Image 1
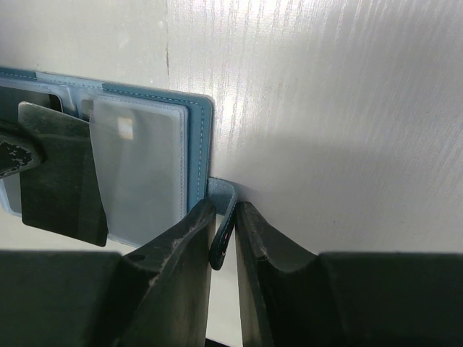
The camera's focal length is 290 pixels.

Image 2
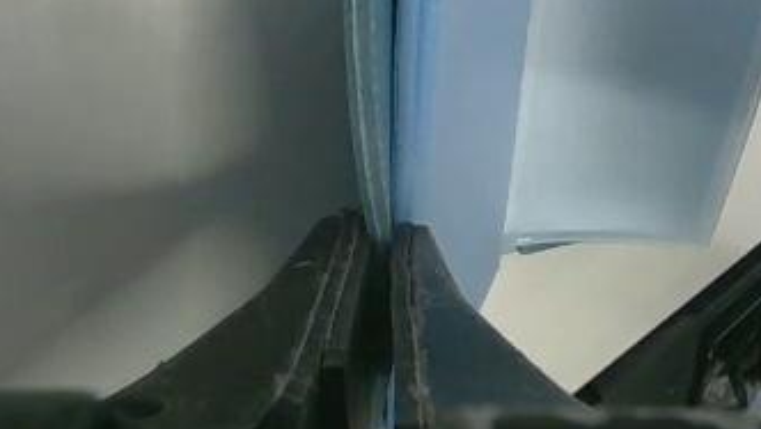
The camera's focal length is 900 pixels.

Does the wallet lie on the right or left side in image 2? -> Right.
